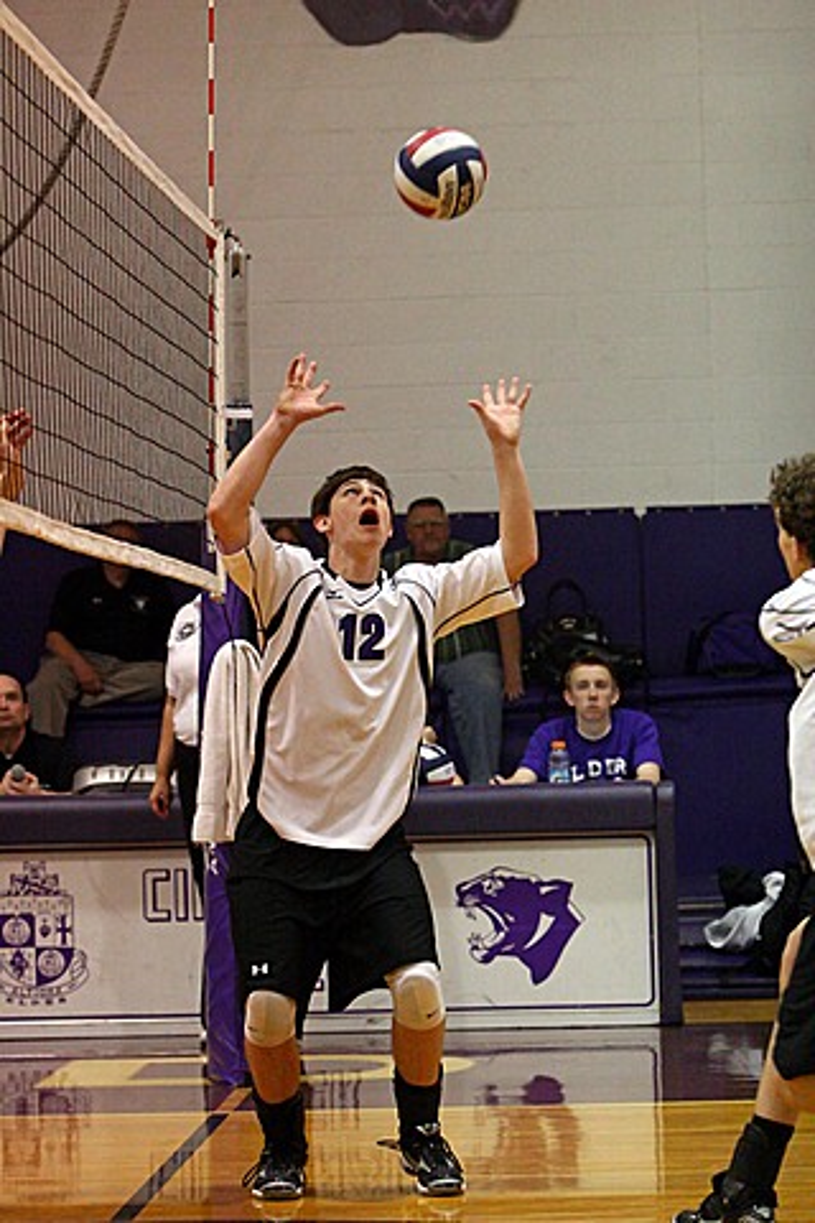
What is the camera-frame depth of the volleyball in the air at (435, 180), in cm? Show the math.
Opposite edges: (440, 126), (440, 221)
True size parallel to the image plane ≈ 29.4 cm
Apparent size = 221 - 126 = 95 px
Focal length ≈ 3270 px
Depth = focal length · true size / apparent size = 3270 · 29.4 / 95 = 1012.0 cm
